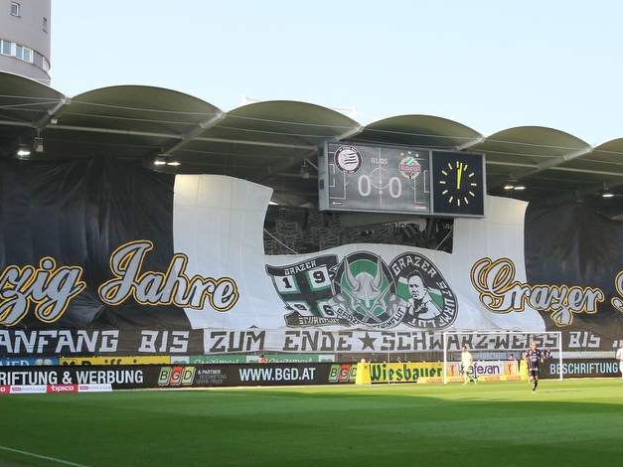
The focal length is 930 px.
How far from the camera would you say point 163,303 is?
44.3 m

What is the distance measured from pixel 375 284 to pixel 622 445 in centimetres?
3696

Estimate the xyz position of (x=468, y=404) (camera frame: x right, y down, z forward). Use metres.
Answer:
(3.77, 4.12, 22.23)

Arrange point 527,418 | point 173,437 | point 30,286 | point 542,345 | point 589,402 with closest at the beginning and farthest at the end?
point 173,437, point 527,418, point 589,402, point 30,286, point 542,345

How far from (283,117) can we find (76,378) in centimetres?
1612

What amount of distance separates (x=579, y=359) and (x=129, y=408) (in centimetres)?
2999

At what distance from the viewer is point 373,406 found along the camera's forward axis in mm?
21848

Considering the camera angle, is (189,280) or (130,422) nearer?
(130,422)

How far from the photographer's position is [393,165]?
1806 inches

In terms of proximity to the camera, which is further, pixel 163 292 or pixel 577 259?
pixel 577 259

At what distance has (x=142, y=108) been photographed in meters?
40.4

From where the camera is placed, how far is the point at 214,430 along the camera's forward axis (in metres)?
16.2

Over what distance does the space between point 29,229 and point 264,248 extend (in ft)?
46.2

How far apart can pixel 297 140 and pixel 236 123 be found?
4232mm

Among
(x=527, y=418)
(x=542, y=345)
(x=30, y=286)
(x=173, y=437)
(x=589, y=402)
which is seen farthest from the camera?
(x=542, y=345)

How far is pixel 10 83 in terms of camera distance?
123 ft

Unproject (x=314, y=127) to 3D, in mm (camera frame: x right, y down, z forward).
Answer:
(136, -4993, 44008)

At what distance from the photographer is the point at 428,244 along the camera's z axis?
177ft

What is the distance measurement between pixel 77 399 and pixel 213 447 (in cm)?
1405

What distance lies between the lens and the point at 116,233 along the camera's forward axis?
44353 mm

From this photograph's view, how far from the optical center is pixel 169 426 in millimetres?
17095

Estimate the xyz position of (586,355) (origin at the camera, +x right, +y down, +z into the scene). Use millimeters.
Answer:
(14613, 6467, 49317)

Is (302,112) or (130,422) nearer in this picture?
(130,422)
